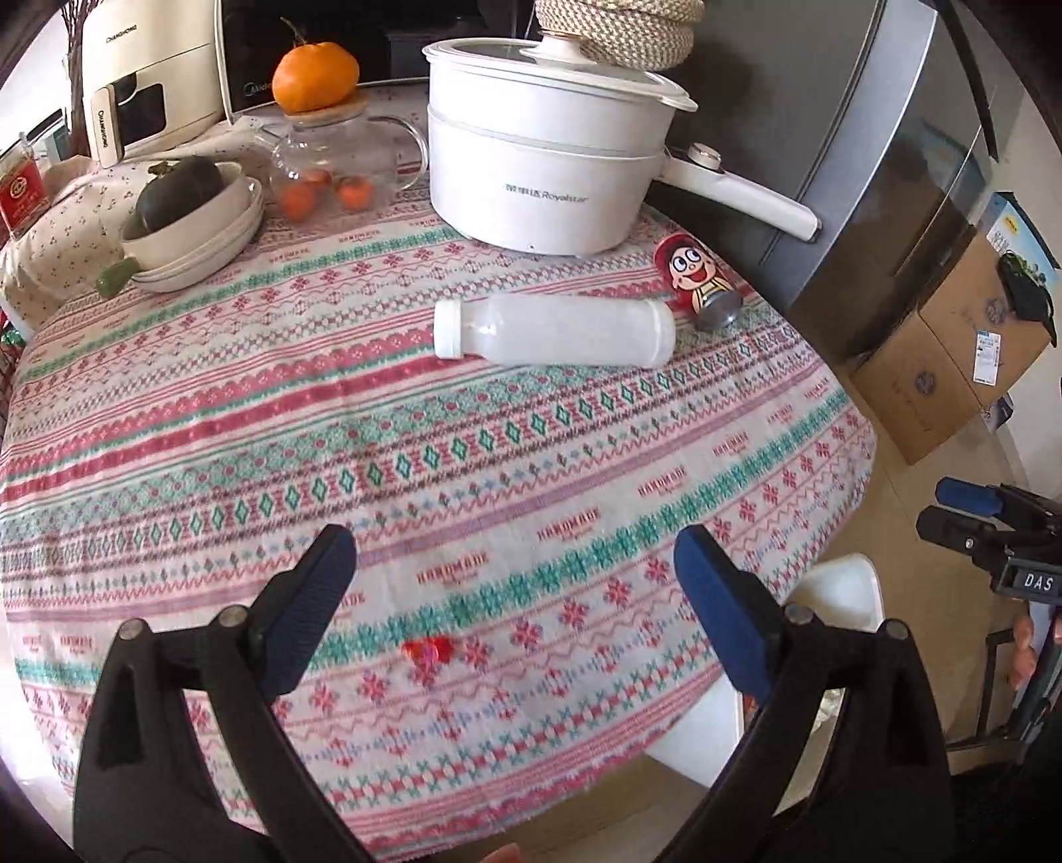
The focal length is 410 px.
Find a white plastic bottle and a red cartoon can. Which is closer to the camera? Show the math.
White plastic bottle: pixel (554, 331), depth ≈ 25.8 cm
Red cartoon can: pixel (697, 283), depth ≈ 30.7 cm
Compare the depths: 25.8 < 30.7
Answer: white plastic bottle
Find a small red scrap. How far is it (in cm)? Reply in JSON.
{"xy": [428, 650], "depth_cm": 17.9}
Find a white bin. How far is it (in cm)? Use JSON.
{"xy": [843, 585], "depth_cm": 30.7}
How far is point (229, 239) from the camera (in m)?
0.282
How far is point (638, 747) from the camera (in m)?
0.162
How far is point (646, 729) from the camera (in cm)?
16.7
